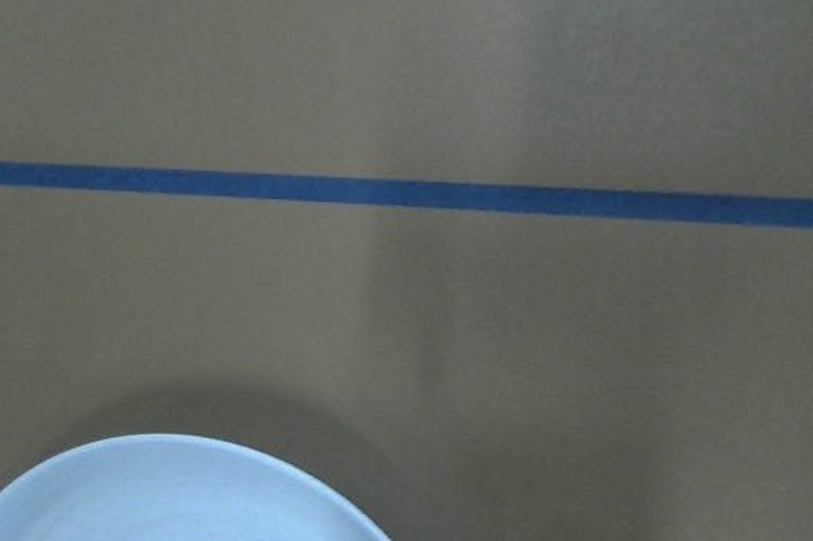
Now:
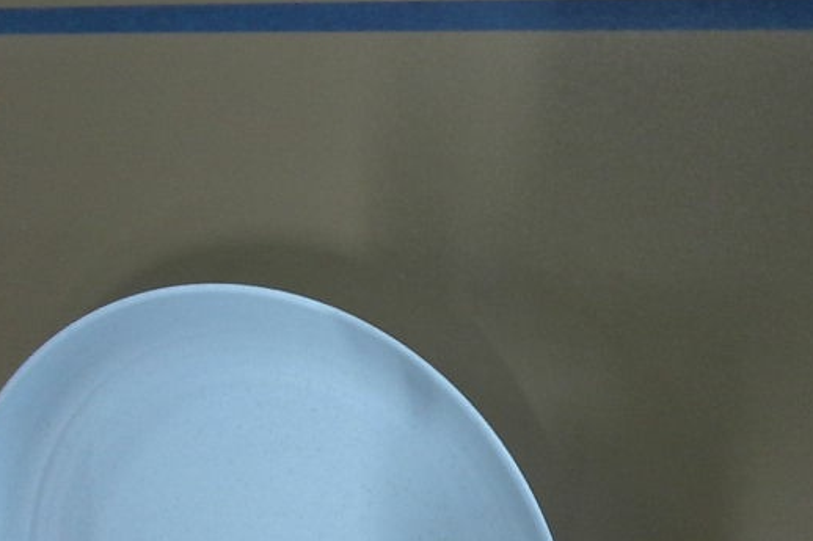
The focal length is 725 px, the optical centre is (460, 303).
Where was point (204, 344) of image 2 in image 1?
[161, 480]
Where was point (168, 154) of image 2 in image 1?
[135, 300]
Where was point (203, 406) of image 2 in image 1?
[158, 535]
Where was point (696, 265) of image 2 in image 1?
[601, 421]
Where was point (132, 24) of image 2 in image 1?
[106, 183]
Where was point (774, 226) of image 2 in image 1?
[668, 389]
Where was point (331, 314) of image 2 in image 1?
[276, 464]
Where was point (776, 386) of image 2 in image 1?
[671, 531]
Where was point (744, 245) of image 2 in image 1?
[643, 405]
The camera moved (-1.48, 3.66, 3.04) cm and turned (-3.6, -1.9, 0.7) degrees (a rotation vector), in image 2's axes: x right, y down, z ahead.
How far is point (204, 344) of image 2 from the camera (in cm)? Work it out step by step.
In image 1: (161, 480)
Lens distortion: small
Corrected for the turn = (161, 480) rotated by (3.6, 1.9, -0.7) degrees = (194, 434)
Shift in y = 434 - 344 = 90 px
Pixels from centre = 434 - 303 = 131 px
Depth = (focal length · move down - pixels from centre · move ahead) / shift = (725 · 3.66 - 131 · 3.04) / 90 = (2653.5 - 398.24) / 90 = 2255.26 / 90 = 25.1 cm
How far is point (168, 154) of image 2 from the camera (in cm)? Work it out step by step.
In image 1: (135, 300)
Lens distortion: small
Corrected for the turn = (135, 300) rotated by (3.6, 1.9, -0.7) degrees = (163, 259)
Shift in y = 259 - 154 = 105 px
Pixels from centre = 259 - 303 = -44 px
Depth = (focal length · move down - pixels from centre · move ahead) / shift = (725 · 3.66 - (-44) · 3.04) / 105 = (2653.5 - (-133.76)) / 105 = 2787.26 / 105 = 26.5 cm
